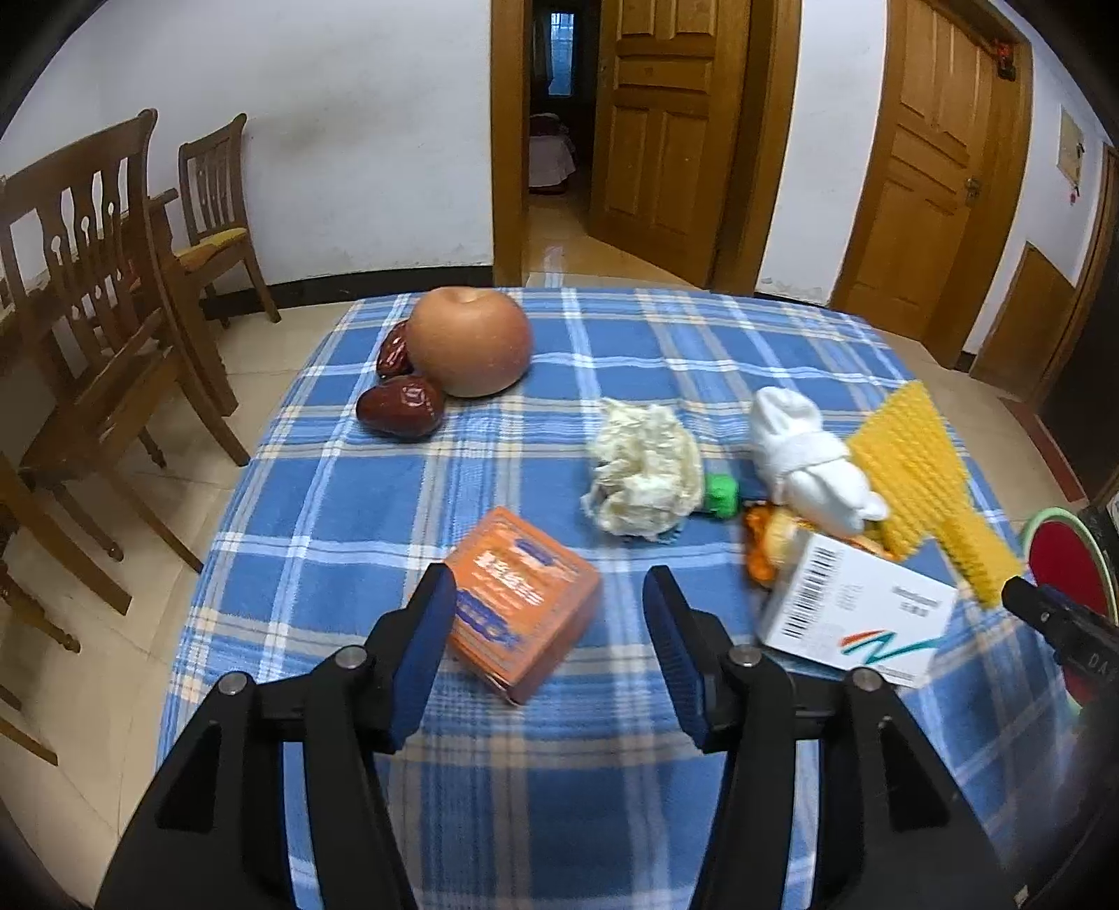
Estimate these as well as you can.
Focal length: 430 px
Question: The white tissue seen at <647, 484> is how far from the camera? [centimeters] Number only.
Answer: 15.8

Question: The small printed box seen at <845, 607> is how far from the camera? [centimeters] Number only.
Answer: 13.5

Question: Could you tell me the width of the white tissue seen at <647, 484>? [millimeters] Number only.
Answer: 46

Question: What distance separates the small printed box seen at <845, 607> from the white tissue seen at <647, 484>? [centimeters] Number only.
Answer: 9.7

